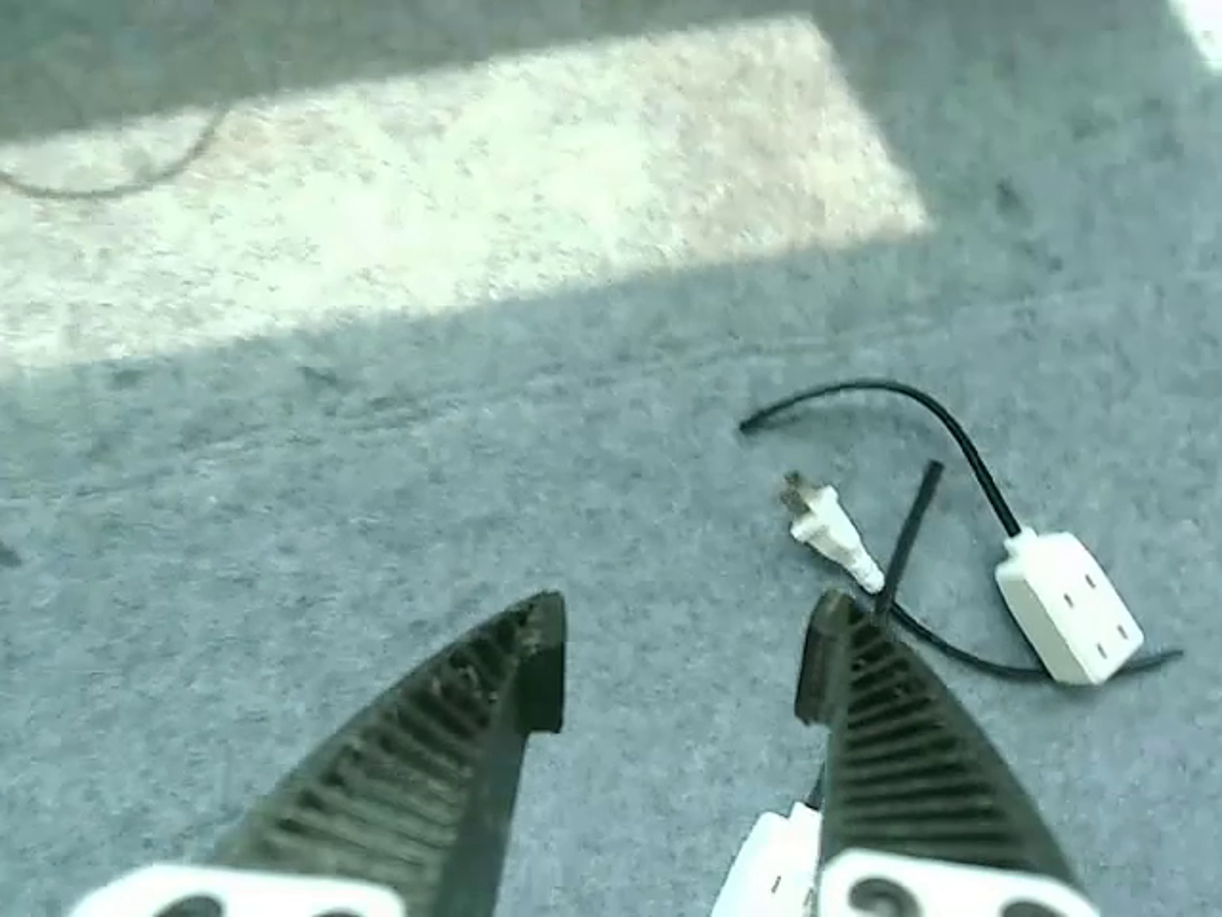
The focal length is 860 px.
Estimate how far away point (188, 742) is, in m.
0.277
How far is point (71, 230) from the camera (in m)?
0.283
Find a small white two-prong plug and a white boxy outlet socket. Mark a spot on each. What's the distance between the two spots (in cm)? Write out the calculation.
Small white two-prong plug: at (825, 526), depth ≈ 29.3 cm
White boxy outlet socket: at (1068, 604), depth ≈ 29.9 cm
Difference in the image plane ≈ 8.9 cm
Depth difference = 29.9 − 29.3 = 0.6 cm
Straight-line distance = √(difference in the image plane² + depth difference²) = √(8.9² + 0.6²) = 8.9 cm
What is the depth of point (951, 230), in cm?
32.7
